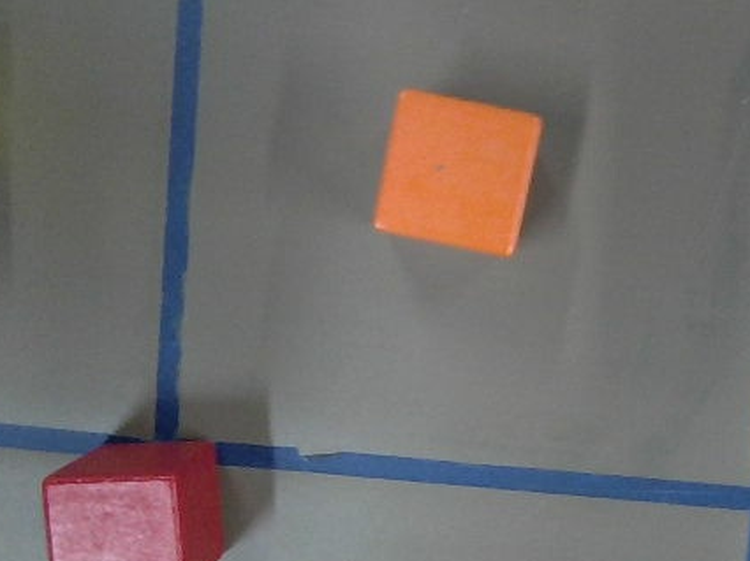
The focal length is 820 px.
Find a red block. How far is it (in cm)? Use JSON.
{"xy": [134, 512], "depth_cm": 28.8}
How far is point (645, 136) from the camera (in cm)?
32.1
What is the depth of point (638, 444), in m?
0.332
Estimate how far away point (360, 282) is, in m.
0.329
